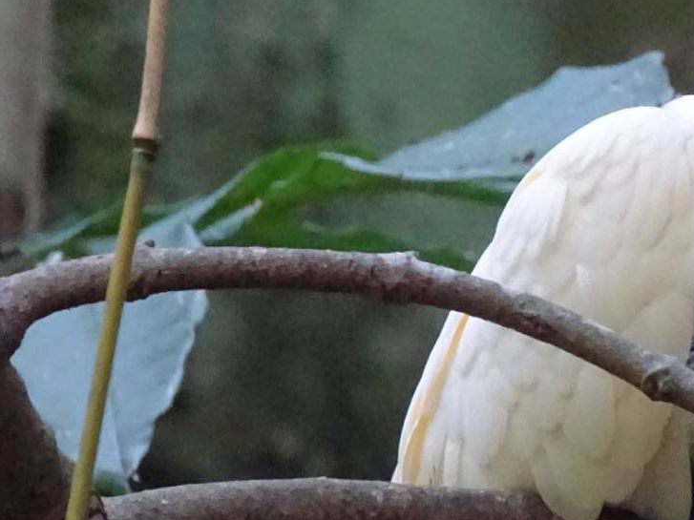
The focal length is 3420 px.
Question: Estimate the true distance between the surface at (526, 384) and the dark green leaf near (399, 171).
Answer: about 2.8 inches

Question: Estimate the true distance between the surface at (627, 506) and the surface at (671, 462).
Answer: about 0.6 inches

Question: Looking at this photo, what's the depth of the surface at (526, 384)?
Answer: about 28.6 inches

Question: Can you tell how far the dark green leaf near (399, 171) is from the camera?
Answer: about 30.2 inches

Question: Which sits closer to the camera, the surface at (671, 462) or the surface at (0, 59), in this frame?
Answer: the surface at (671, 462)

